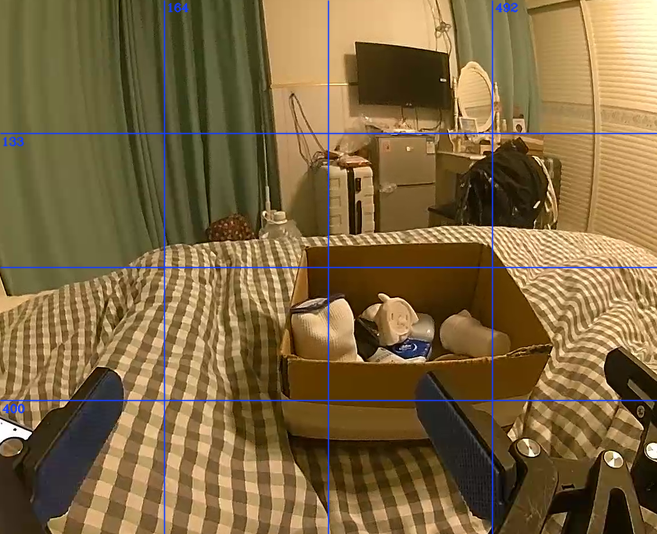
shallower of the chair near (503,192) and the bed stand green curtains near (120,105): chair
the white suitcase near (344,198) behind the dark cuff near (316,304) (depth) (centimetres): 169
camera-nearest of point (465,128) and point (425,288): point (425,288)
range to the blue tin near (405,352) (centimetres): 36
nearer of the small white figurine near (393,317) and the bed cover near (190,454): bed cover
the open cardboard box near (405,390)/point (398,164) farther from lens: point (398,164)
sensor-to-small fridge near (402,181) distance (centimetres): 208
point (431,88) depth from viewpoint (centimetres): 226
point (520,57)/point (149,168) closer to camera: point (149,168)
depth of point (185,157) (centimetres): 214
